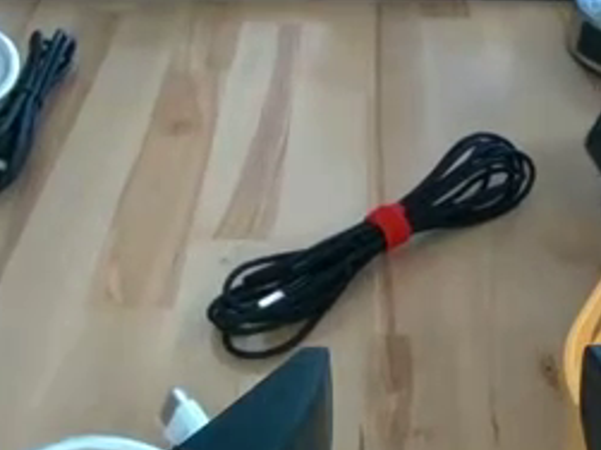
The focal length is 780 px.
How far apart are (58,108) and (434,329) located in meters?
0.28

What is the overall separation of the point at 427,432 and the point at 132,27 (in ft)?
1.29

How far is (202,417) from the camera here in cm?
30.2

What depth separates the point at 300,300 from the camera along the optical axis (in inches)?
13.95

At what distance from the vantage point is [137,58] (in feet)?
1.81

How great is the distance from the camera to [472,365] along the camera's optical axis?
0.34 meters

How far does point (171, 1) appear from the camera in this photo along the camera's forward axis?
2.020 feet

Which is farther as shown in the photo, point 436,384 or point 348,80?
point 348,80

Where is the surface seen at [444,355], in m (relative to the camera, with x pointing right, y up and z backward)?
(0.065, -0.058, -0.342)

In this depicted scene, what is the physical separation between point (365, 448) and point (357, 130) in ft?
0.73

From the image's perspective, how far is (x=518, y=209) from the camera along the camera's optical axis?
415mm

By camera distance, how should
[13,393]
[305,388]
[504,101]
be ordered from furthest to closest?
1. [504,101]
2. [13,393]
3. [305,388]

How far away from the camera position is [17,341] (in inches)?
14.35

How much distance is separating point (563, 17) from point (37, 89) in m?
0.37

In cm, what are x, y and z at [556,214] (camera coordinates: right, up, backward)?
(14.0, 0.6, -41.0)

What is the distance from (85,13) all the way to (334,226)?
0.30 meters

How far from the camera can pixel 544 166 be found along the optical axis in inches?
17.39

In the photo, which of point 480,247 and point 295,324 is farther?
point 480,247

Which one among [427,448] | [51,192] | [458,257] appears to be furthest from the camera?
[51,192]

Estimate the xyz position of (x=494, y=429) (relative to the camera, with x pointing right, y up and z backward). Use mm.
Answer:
(80, -84, -311)

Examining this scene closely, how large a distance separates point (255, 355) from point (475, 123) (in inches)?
8.67

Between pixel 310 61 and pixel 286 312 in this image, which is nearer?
pixel 286 312

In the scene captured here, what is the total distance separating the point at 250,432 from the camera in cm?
8.0
